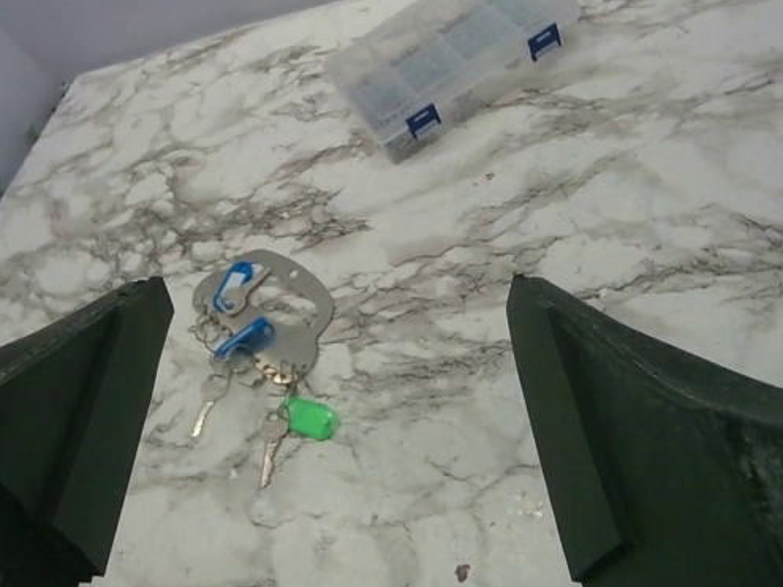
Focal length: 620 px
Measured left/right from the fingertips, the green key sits 2.5 centimetres to the left.
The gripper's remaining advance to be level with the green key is 8.5 centimetres.
